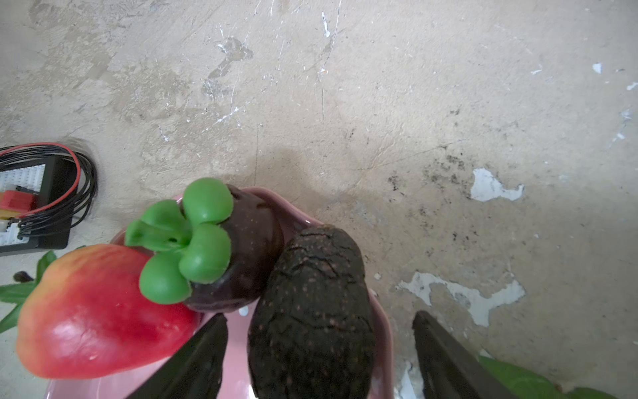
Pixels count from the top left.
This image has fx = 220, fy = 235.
> Tell me which is closer to the gripper's fingertips, the apple or the shiny-skinned mangosteen.
the shiny-skinned mangosteen
> To reach the apple, does the avocado need to go left or right, judging by the image?
left
> is the avocado down or up from the shiny-skinned mangosteen in the frame
down
